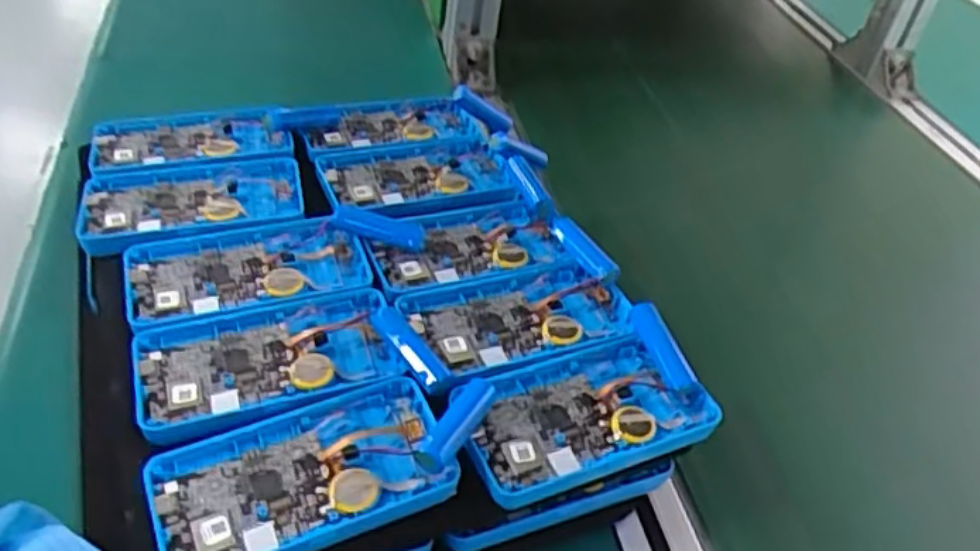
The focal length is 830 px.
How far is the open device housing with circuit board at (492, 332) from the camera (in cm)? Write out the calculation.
Endpoints: (401, 351), (615, 283)
Physical size ~ 11.8 cm
Size in the image = sqrt((615 - 401)**2 + (351 - 283)**2) = 225 px
Depth = focal length * physical size / size in the image = 830 * 11.8 / 225 = 43.5 cm
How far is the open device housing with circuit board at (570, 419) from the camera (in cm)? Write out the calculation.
Endpoints: (476, 470), (688, 362)
Physical size ~ 11.4 cm
Size in the image = sqrt((688 - 476)**2 + (470 - 362)**2) = 238 px
Depth = focal length * physical size / size in the image = 830 * 11.4 / 238 = 39.8 cm
